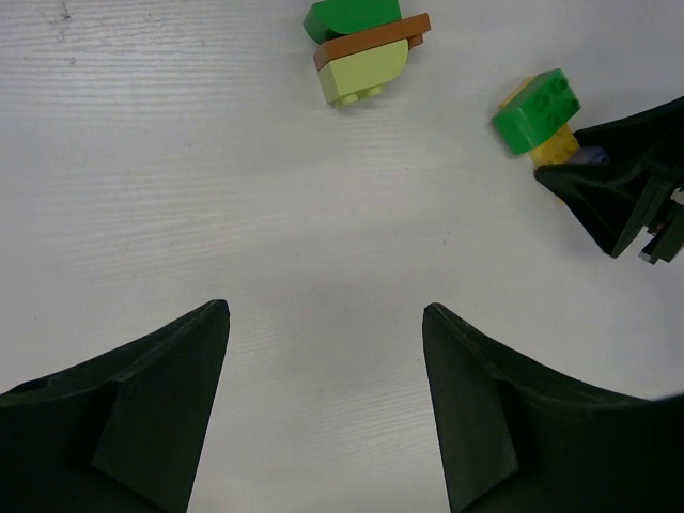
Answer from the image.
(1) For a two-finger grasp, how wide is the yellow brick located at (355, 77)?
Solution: 2.3 centimetres
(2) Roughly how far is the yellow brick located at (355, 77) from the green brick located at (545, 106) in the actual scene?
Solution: 12.6 centimetres
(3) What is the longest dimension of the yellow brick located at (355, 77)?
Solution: 4.9 centimetres
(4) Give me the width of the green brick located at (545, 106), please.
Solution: 3.5 centimetres
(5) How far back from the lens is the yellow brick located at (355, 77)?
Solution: 23.0 centimetres
